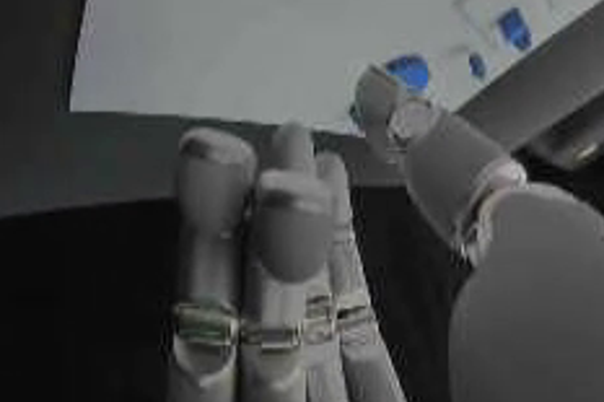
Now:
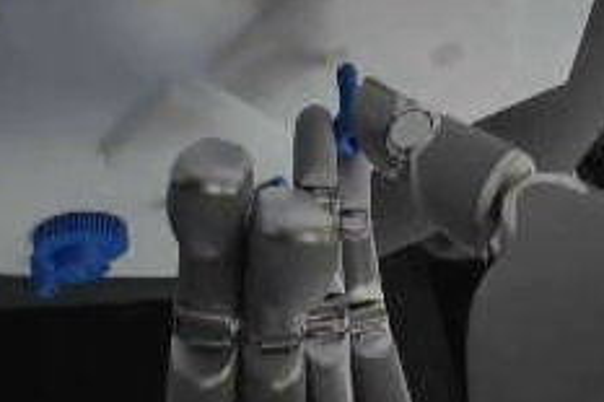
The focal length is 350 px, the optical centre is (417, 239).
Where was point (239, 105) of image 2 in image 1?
out of view
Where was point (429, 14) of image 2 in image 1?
out of view
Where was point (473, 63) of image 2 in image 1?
out of view
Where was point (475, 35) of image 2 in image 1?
out of view
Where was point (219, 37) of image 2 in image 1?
out of view
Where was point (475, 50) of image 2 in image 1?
out of view
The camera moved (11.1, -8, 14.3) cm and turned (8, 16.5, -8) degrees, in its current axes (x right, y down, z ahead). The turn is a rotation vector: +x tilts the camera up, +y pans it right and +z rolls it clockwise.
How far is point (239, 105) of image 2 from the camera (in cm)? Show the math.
Same point in image 1: out of view, so can't triangulate
Estimated depth ≈ 13.3 cm
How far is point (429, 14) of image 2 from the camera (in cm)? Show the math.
Same point in image 1: out of view, so can't triangulate
Estimated depth ≈ 12.5 cm
